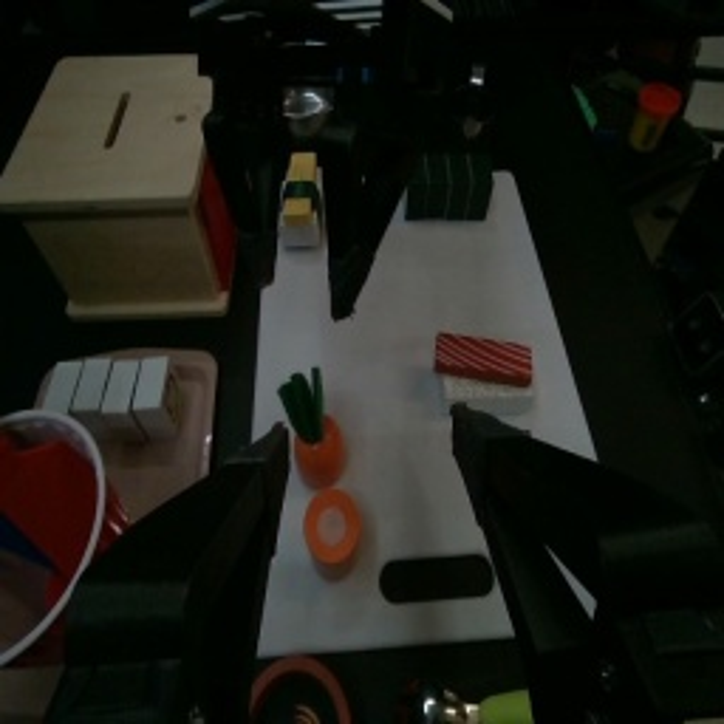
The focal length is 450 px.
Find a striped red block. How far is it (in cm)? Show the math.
Location: (459, 354)
Opposite edges: (437, 352), (529, 366)
Span in the image = √((529 − 437)² + (366 − 352)²) = 93 px
Actual span ≈ 7.1 cm
Distance from the camera = focal length × actual span ÷ span in the image = 450 × 7.1 ÷ 93 = 34.4 cm
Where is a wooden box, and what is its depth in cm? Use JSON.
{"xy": [108, 173], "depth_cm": 33.7}
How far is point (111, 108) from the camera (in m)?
0.373
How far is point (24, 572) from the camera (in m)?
0.270
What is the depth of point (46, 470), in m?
0.241
